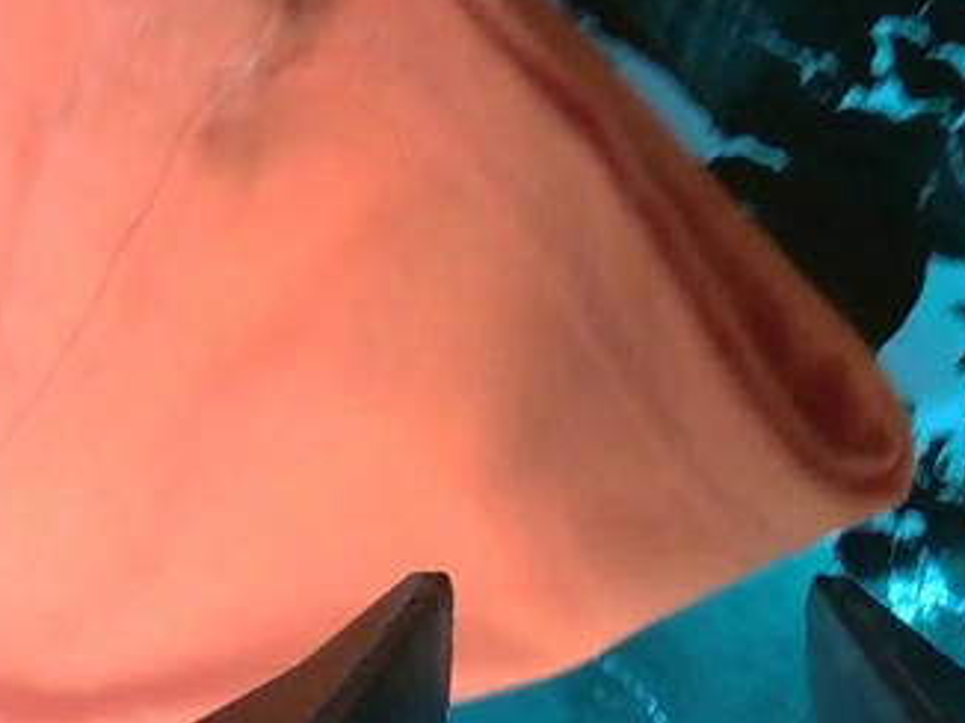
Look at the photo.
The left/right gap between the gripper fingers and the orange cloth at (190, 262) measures 5.9 centimetres to the left.
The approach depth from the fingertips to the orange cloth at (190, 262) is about 4.0 centimetres.
